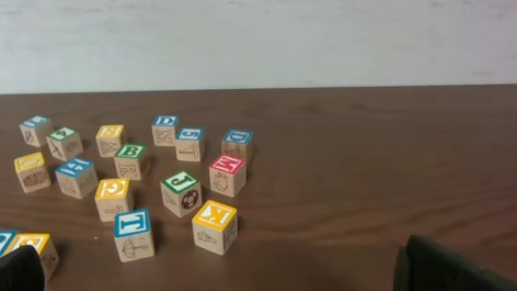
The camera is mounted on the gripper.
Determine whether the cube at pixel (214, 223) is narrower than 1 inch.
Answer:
no
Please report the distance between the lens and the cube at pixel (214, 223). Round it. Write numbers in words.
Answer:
twelve inches
